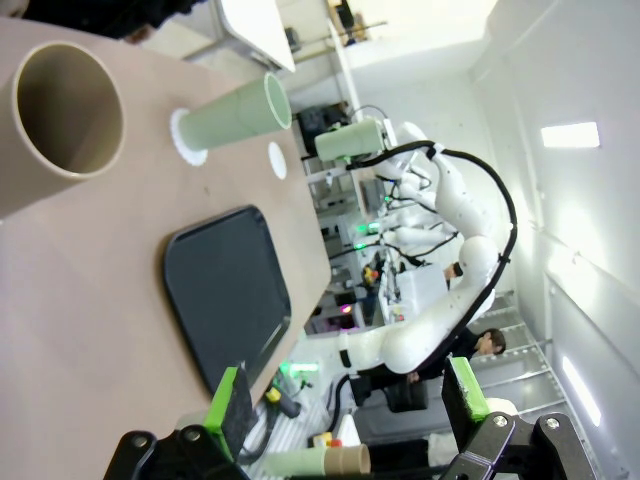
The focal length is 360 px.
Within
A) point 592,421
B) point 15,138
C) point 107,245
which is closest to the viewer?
point 15,138

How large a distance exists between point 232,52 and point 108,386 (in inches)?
126.27

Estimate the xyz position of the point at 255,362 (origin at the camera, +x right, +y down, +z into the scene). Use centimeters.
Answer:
(-10.9, 19.9, 60.1)

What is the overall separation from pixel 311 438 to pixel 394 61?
12.282 feet

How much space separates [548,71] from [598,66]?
777mm

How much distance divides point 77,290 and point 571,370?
4.186 m

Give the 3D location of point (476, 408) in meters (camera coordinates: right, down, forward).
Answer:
(0.043, 0.045, 0.088)

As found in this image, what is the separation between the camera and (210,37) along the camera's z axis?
2491 millimetres

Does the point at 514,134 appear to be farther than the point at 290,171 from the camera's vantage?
Yes

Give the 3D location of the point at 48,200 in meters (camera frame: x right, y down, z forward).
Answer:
(-0.260, -0.044, 0.282)

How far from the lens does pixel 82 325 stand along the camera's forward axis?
297mm

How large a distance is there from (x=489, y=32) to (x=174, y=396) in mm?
4391

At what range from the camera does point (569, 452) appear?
2.48 inches

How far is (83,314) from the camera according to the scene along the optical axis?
301 millimetres

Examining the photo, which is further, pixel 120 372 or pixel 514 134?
pixel 514 134

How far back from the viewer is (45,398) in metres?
0.233

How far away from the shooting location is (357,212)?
2654 mm

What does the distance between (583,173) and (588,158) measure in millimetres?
172

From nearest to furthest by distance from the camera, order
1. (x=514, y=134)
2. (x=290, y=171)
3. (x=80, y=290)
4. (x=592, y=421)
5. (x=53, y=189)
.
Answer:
(x=53, y=189), (x=80, y=290), (x=290, y=171), (x=592, y=421), (x=514, y=134)

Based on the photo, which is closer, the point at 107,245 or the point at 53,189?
the point at 53,189

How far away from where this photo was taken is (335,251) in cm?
248.7

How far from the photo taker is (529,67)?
2.781 metres

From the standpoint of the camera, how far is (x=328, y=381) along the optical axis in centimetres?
104.3
